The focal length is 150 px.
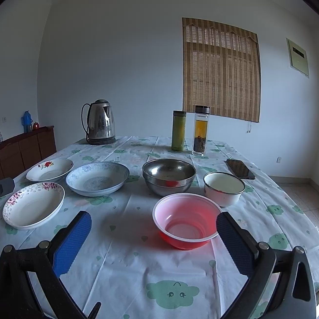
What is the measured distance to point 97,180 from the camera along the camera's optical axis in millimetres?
392

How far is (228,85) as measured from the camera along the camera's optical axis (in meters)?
1.738

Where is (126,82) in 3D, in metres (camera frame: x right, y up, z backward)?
(-0.432, 1.050, -1.808)

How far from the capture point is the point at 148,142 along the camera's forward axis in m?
0.813

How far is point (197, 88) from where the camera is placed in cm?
182.0

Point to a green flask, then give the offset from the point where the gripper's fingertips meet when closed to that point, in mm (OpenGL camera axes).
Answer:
(178, 130), offset (90, 176, -546)

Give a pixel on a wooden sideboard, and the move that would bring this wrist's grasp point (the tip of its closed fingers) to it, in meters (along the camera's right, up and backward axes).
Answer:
(24, 152), offset (-1.889, 0.183, -1.362)

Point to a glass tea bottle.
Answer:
[201,130]

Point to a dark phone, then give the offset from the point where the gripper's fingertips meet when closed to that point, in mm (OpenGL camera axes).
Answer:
[240, 169], offset (307, 12, -378)

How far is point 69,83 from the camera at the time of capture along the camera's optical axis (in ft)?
6.017

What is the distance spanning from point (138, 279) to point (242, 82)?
7.580 feet

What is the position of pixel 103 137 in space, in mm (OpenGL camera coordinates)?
(-303, 123, -768)

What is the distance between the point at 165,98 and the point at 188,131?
54.1cm

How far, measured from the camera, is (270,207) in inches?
11.73

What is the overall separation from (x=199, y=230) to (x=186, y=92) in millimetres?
1935

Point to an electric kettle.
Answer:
(100, 123)

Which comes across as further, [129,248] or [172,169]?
[172,169]

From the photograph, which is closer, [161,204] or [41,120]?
[161,204]

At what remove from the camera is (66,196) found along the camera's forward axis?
0.312 metres

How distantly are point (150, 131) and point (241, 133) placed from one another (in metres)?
1.300

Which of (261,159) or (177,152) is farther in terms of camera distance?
(261,159)

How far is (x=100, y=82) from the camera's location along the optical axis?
1.820 meters
